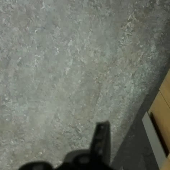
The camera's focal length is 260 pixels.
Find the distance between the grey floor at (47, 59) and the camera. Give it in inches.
45.8

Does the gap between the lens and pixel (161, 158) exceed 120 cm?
No

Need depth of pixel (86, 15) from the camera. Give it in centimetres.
108.9

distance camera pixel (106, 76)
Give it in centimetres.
118.1

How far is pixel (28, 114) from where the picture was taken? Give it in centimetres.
125.8

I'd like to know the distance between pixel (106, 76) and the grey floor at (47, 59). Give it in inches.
10.3

